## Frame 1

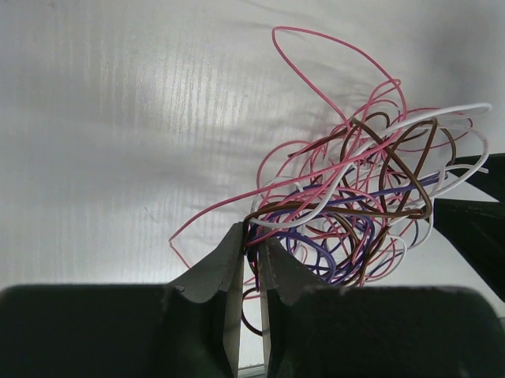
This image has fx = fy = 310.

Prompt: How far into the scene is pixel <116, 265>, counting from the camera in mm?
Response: approximately 185 mm

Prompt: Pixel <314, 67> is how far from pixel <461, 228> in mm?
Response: approximately 145 mm

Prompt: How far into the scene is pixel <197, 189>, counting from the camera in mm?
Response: approximately 186 mm

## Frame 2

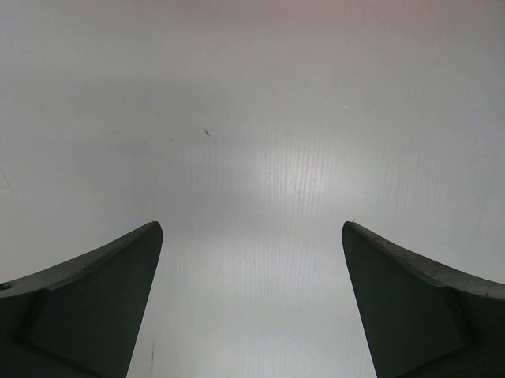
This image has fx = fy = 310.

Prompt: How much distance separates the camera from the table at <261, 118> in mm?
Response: approximately 290 mm

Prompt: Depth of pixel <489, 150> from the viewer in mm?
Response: approximately 318 mm

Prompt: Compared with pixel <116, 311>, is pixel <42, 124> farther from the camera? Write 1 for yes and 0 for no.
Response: 1

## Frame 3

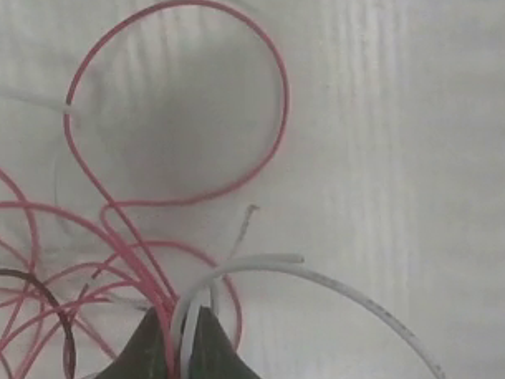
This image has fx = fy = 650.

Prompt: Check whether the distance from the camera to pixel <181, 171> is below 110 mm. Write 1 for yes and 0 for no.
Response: 0

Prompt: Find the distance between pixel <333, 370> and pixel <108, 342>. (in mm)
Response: approximately 65 mm

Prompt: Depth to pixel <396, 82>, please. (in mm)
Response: approximately 163 mm

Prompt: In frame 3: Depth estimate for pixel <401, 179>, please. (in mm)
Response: approximately 169 mm

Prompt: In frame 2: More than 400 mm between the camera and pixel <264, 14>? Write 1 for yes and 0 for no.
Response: 0

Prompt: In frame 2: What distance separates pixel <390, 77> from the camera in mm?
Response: approximately 297 mm

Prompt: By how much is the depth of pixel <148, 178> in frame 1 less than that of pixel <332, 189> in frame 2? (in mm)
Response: 133 mm

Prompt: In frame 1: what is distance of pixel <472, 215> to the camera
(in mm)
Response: approximately 191 mm

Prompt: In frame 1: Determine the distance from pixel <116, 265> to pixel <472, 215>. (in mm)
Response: approximately 225 mm

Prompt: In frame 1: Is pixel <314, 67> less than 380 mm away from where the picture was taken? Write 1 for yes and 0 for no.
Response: 1

